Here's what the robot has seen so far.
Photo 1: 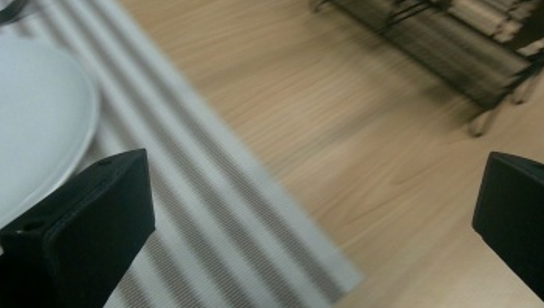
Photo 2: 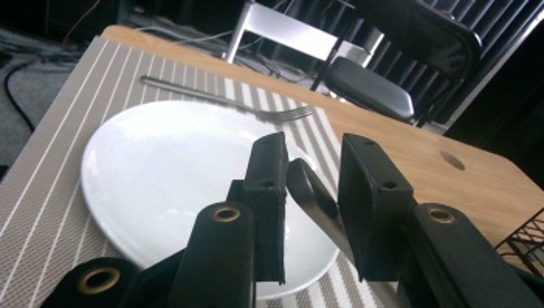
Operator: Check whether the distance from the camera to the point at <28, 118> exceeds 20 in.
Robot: yes
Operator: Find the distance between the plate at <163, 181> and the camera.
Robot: The camera is 10.1 in from the plate at <163, 181>.
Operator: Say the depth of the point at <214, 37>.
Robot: I'd say 80.5 in.
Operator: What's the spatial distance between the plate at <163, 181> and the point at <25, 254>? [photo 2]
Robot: Roughly 3.8 in.
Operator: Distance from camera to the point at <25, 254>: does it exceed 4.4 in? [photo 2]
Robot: yes
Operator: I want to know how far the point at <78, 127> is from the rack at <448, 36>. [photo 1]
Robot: Approximately 13.4 in.
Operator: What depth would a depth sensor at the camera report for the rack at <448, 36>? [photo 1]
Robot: That's 12.9 in.
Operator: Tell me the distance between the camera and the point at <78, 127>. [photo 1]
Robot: The camera is 9.4 in from the point at <78, 127>.
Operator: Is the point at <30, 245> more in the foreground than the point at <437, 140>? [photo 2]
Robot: yes
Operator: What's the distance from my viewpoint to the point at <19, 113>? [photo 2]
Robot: I'd say 40.4 in.
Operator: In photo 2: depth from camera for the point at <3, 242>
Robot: That's 7.1 in.
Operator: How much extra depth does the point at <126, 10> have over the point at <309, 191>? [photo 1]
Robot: The point at <126, 10> is 4.3 in farther back.
